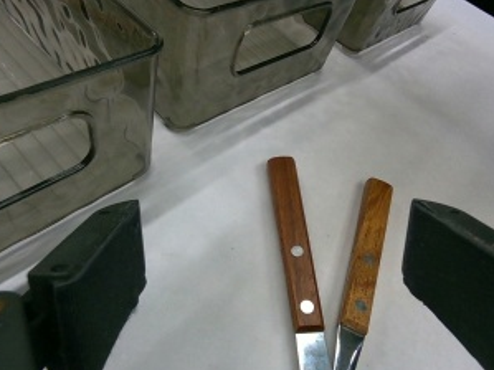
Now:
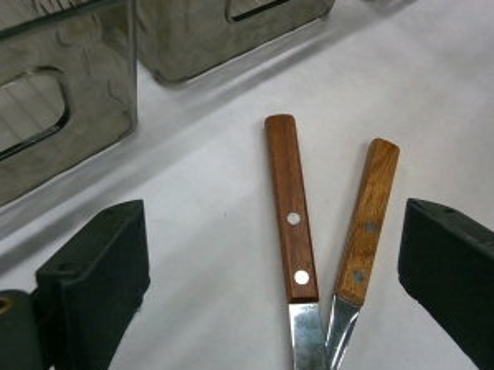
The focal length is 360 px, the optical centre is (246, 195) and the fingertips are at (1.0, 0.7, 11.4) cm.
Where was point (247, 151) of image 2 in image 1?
[251, 189]
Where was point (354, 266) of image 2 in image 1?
[356, 296]
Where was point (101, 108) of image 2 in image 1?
[118, 150]
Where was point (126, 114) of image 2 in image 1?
[139, 157]
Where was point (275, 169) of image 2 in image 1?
[278, 206]
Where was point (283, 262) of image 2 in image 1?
[288, 293]
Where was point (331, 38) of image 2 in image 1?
[324, 90]
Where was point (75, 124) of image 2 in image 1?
[94, 165]
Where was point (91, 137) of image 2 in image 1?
[108, 177]
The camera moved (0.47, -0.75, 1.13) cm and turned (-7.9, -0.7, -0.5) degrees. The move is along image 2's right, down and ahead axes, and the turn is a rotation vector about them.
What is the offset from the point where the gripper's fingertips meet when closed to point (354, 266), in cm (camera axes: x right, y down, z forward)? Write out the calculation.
In image 1: (356, 296)
Lens distortion: small
With the camera's turn undone = (356, 296) rotated by (7.9, 0.7, 0.5) degrees = (357, 245)
Shift in y = 245 - 266 = -21 px
Pixels from centre = 245 - 195 = 50 px
Depth = (focal length × move down - pixels from centre × move ahead) / shift = (360 × (-0.75) - 50 × 1.13) / (-21) = (-270 - 56.5) / (-21) = -326.5 / (-21) = 15.5 cm
Right of the camera = (x - centre x) × depth / focal length = (354 - 246) × 15.5 / 360 = 4.7 cm
Down from the camera = (y - centre y) × depth / focal length = (266 - 195) × 15.5 / 360 = 3.1 cm
Offset = (right, down, depth) - fingertips = (4.7, 3.1, 15.5) - (1.0, 0.7, 11.4) = (3.7, 2.4, 4.1) cm
Between the fingers? no
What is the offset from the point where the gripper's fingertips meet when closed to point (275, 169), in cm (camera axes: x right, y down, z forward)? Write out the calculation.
In image 1: (278, 206)
Lens distortion: small
With the camera's turn undone = (278, 206) rotated by (7.9, 0.7, 0.5) degrees = (283, 156)
Shift in y = 156 - 169 = -13 px
Pixels from centre = 156 - 195 = -39 px
Depth = (focal length × move down - pixels from centre × move ahead) / shift = (360 × (-0.75) - (-39) × 1.13) / (-13) = (-270 - (-44.07)) / (-13) = -225.93 / (-13) = 17.4 cm
Right of the camera = (x - centre x) × depth / focal length = (275 - 246) × 17.4 / 360 = 1.4 cm
Down from the camera = (y - centre y) × depth / focal length = (169 - 195) × 17.4 / 360 = -1.3 cm
Offset = (right, down, depth) - fingertips = (1.4, -1.3, 17.4) - (1.0, 0.7, 11.4) = (0.4, -2.0, 6.0) cm
Between the fingers? no
